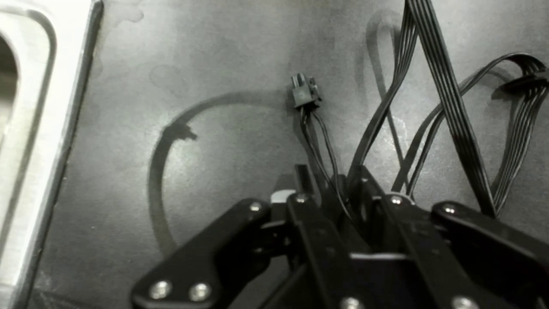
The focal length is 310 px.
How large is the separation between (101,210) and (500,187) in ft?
0.793

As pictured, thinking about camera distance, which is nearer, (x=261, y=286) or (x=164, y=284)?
(x=164, y=284)

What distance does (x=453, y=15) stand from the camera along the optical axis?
0.662 feet

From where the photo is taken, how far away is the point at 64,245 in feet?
0.641

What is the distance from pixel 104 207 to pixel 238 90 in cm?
11.2

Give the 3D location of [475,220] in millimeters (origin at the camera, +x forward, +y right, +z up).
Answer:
(113, 72, -24)

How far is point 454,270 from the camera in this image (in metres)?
0.081

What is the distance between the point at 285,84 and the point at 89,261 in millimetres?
164

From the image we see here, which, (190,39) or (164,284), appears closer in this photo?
(164,284)

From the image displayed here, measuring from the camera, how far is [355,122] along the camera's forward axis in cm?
19.6

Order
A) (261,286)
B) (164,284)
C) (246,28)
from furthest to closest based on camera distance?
(246,28)
(261,286)
(164,284)

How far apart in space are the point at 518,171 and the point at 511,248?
0.114 m

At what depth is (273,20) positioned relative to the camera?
20.8 cm

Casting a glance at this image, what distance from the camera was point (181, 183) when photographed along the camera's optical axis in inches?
7.76

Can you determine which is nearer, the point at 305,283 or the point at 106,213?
the point at 305,283

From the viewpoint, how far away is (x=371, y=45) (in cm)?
20.2

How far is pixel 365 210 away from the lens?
152 millimetres

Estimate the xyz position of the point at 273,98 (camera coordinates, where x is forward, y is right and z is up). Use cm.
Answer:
(20.1, -0.1, 3.6)

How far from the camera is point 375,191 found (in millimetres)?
139

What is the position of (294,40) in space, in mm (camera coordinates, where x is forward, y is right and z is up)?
(205, 12, 74)

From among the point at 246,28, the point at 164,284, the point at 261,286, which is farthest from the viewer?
the point at 246,28

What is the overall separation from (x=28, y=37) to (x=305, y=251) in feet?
0.777

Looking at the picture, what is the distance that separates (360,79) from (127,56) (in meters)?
0.154
